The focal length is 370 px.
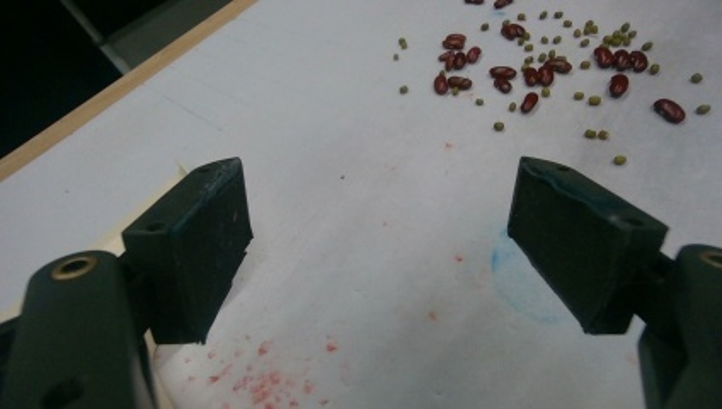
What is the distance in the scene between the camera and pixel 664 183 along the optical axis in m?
0.17

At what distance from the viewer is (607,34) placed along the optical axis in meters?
0.23

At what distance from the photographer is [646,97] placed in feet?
0.64

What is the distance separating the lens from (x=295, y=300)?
0.583 feet

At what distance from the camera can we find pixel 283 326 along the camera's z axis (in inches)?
6.74

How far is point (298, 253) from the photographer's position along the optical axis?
0.19 meters

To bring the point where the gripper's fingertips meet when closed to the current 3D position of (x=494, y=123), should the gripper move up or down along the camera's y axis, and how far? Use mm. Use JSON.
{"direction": "up", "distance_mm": 42}

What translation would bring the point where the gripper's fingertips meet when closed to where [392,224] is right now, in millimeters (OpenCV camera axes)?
(11, 14, 82)

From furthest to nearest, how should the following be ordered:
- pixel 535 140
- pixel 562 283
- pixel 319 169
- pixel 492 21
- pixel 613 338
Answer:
1. pixel 492 21
2. pixel 319 169
3. pixel 535 140
4. pixel 613 338
5. pixel 562 283

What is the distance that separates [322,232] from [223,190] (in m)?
0.11

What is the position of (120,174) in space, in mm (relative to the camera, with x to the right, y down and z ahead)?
(-183, -23, 279)

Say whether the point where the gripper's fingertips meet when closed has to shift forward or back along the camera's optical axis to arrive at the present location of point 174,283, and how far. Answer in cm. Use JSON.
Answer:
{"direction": "back", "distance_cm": 3.3}

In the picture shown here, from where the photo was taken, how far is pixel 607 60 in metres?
0.21

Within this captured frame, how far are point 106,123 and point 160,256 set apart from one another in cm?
33.5

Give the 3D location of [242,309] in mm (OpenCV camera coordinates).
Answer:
(-59, 51, 182)

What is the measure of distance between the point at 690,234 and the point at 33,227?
0.39 metres

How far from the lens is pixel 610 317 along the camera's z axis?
0.256ft

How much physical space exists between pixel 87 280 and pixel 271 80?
26.4 cm

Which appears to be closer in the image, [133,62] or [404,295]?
[404,295]

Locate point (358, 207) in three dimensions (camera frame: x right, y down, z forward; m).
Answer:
(-0.002, 0.001, 0.202)

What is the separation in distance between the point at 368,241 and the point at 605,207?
0.12 metres

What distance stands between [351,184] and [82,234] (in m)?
0.19

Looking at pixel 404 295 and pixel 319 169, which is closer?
pixel 404 295

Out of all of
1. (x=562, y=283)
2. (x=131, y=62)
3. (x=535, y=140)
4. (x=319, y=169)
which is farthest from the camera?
(x=131, y=62)

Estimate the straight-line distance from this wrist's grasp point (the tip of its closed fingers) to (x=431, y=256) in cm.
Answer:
7.7

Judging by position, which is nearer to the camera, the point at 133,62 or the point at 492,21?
the point at 492,21

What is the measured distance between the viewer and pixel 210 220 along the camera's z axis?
0.09m
